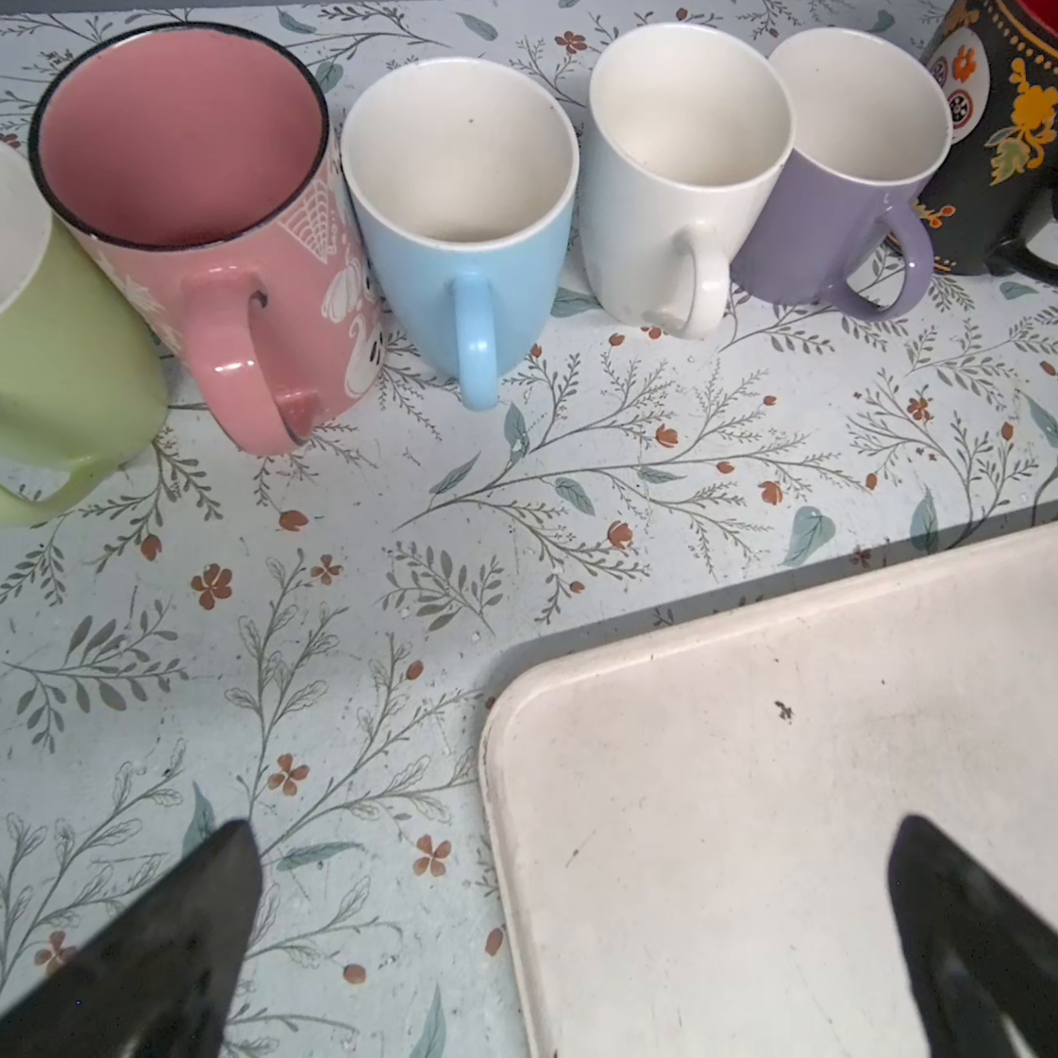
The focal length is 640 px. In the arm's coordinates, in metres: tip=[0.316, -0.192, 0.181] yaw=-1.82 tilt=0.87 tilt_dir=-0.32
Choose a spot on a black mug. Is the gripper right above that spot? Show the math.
Black mug: pixel (1041, 92)
Where the gripper would land: (530, 813)
Error right in the picture: about 0.205 m
Error up in the picture: about 0.260 m
Picture right, in the arm's axes = (cos(yaw), sin(yaw)) = (cos(-1.82), sin(-1.82)) = (-0.247, -0.969)
Picture up, in the arm's axes = (-sin(yaw), cos(yaw)) = (0.969, -0.247)
Move = error right * picture right + error up * picture up = 0.205 * (-0.247, -0.969) + 0.260 * (0.969, -0.247) = (0.201, -0.263) m
New position = tip + move = (0.316, -0.192) + (0.201, -0.263) = (0.517, -0.455) m
Length of the move = sqrt(0.201^2 + (-0.263)^2) = 0.331 m
Lined up (within 0.02 m)? 0.331 >= 0.02, so no
